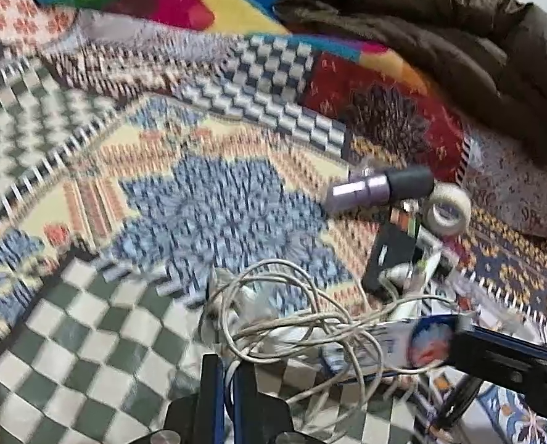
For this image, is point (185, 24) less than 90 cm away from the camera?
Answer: yes
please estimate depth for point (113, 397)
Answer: 12.2 cm
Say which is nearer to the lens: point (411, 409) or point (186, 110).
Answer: point (411, 409)
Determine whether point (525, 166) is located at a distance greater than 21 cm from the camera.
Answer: yes
